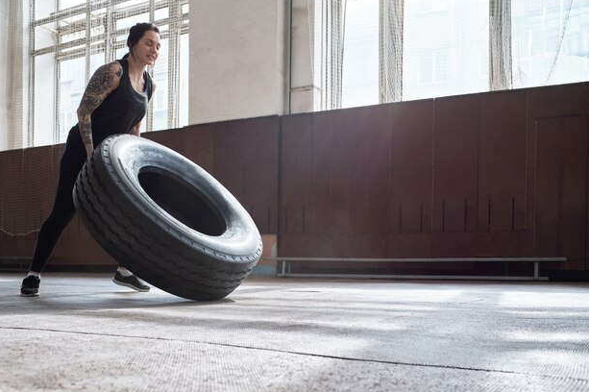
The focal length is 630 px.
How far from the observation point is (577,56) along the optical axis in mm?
5210

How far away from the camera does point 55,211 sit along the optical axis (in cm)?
286

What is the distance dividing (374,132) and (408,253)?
116 cm

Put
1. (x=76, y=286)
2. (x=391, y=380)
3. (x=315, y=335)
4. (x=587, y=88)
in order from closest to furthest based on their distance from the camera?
(x=391, y=380)
(x=315, y=335)
(x=76, y=286)
(x=587, y=88)

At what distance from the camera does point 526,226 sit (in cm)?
509

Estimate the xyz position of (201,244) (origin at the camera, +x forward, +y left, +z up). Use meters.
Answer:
(2.21, 0.33, -0.17)

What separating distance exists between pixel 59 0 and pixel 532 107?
7037 mm

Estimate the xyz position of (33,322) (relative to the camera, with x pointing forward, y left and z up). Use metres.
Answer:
(1.73, 0.72, -0.35)

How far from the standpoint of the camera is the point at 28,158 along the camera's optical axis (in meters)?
8.14

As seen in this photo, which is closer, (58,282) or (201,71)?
(58,282)

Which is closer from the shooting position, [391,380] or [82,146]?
[391,380]

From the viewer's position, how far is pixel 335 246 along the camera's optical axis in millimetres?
5895

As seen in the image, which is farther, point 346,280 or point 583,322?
point 346,280

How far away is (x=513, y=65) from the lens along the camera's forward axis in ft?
17.9

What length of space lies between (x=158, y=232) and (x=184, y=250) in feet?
0.35

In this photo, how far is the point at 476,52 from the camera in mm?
5597

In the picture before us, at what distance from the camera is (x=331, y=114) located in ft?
19.8

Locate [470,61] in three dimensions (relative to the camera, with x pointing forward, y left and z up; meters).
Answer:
(5.62, -1.57, 1.21)

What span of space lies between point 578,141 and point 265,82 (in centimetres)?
306

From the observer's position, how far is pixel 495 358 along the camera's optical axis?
1.17 m

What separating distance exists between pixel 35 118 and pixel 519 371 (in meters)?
8.97

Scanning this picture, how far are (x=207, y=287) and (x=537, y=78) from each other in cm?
403

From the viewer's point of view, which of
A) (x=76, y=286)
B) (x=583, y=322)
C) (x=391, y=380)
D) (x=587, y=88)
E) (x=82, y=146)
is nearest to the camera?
(x=391, y=380)
